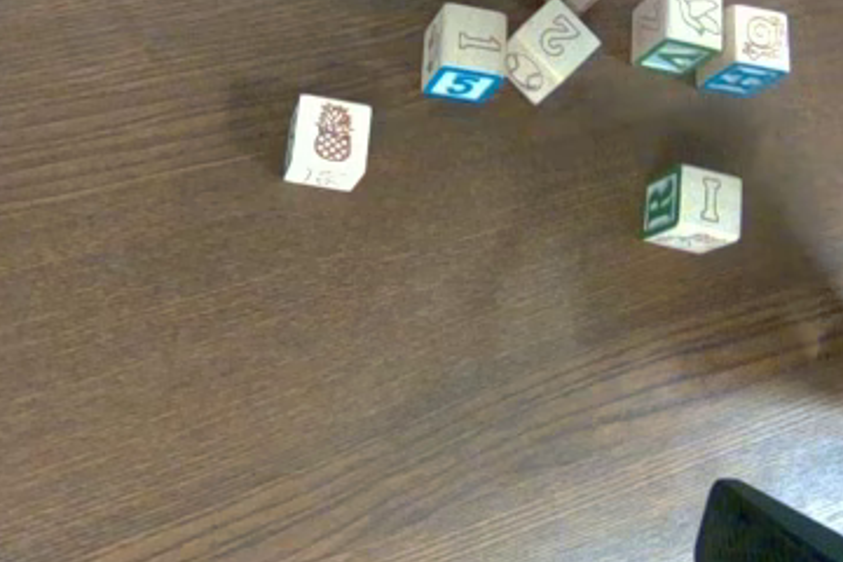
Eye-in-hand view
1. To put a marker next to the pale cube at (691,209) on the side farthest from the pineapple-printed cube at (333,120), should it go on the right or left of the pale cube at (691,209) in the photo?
Right.
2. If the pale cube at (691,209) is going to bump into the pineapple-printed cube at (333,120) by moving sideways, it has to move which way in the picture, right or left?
Left.
